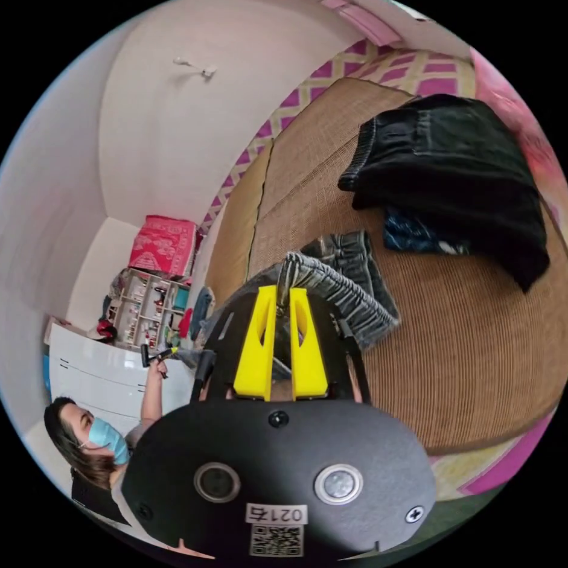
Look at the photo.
Out of the surface at [337, 149] and the surface at [367, 289], which one is the farther away? The farther one is the surface at [337, 149].
what depth is the surface at [171, 275] at
I need it in centimetres. 257.9 centimeters or so.
I want to know how far the surface at [337, 149] is from the surface at [367, 289]. I need it in centimetres. They're about 59.1 centimeters apart.
What is the depth value of the surface at [255, 198]? I need it in centimetres. Around 112.0 centimeters.
Distance, the surface at [232, 161] to the surface at [255, 198]? I need it in centimetres. The distance is about 115.6 centimeters.
Which lies at the greater depth: the surface at [379, 180] or the surface at [232, 161]? That would be the surface at [232, 161].
What is the distance between the camera and the surface at [216, 224]? I need it in centimetres. The depth is 225.1 centimeters.
